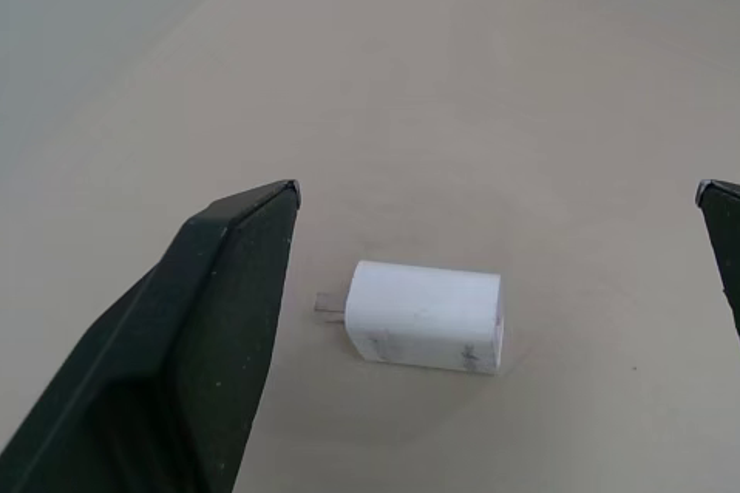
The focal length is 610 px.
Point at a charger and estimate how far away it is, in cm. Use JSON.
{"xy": [425, 314], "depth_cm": 16.8}
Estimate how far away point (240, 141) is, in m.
0.263
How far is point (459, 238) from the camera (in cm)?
22.3
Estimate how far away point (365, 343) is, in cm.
17.9
